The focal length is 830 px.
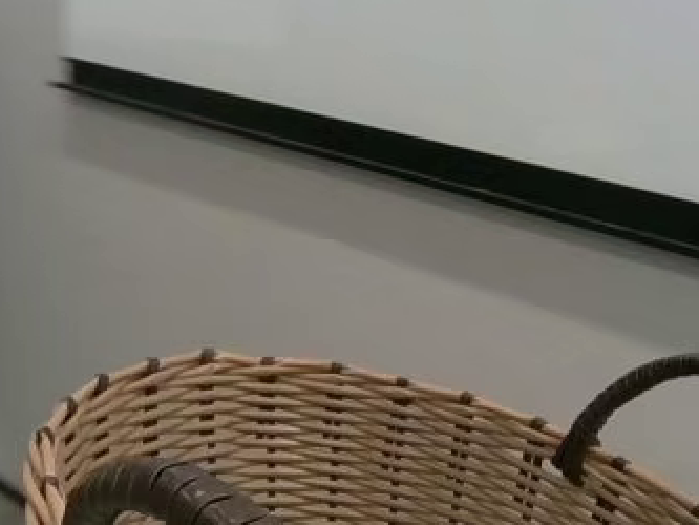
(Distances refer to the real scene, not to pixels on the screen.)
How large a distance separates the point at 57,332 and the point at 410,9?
0.972m

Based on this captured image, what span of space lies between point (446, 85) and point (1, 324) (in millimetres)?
1151

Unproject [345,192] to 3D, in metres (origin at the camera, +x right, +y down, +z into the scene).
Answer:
(-0.006, -0.096, 1.171)

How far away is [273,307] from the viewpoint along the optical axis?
50.50 inches

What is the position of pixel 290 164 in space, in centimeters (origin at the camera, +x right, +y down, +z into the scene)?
(-8.6, -13.9, 121.7)

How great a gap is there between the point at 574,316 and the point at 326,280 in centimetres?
36.6

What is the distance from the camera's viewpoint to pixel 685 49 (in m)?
0.910

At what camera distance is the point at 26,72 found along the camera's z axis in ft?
4.911

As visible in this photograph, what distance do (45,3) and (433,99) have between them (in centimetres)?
76.0

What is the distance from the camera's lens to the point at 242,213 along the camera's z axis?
127.5 cm

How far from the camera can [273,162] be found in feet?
4.041

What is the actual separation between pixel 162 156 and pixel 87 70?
212 mm

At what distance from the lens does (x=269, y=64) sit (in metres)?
1.185

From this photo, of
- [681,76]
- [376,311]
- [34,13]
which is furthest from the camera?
[34,13]

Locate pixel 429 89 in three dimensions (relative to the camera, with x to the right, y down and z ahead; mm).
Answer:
(99, -214, 1059)

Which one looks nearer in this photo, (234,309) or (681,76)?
(681,76)

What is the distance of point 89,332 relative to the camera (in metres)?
1.557

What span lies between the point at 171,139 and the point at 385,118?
395 mm

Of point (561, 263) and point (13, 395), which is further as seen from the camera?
point (13, 395)

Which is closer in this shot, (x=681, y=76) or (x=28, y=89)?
(x=681, y=76)

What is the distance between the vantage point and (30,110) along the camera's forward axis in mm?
1514

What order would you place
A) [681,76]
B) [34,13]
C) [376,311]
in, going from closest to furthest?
1. [681,76]
2. [376,311]
3. [34,13]

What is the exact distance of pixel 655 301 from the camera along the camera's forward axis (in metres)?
0.980
